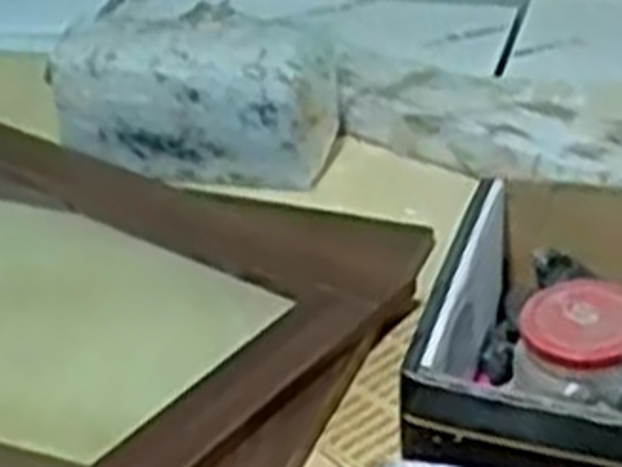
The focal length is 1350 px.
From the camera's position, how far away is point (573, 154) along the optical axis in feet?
3.250

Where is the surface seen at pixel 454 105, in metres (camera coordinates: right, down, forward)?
(0.111, -0.100, 1.063)

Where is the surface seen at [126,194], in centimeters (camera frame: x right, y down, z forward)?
(-14.6, -3.1, 106.4)

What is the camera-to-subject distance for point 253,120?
1.017 m

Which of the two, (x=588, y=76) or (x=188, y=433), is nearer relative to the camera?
(x=188, y=433)

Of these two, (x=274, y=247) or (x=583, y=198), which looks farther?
(x=274, y=247)

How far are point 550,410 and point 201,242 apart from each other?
1.388 feet

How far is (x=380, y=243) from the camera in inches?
38.58

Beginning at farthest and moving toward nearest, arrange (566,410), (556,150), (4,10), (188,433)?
(4,10) → (556,150) → (188,433) → (566,410)

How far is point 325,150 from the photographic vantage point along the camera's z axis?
3.536 ft

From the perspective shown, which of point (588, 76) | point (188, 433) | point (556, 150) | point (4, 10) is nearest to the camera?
point (188, 433)

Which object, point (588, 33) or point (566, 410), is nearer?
point (566, 410)

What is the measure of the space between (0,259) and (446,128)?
35.7 centimetres

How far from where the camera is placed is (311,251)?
998 millimetres

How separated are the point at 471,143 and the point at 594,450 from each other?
1.329ft

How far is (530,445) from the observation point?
0.688 metres

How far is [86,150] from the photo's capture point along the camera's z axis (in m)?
1.067

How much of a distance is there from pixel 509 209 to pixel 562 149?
0.525 feet

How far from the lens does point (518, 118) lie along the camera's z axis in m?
1.036

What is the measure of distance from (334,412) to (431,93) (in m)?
0.353

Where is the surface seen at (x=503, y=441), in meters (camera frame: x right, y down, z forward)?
(0.099, 0.106, 0.694)

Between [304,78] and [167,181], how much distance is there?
0.143m

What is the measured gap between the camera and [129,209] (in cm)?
105.7
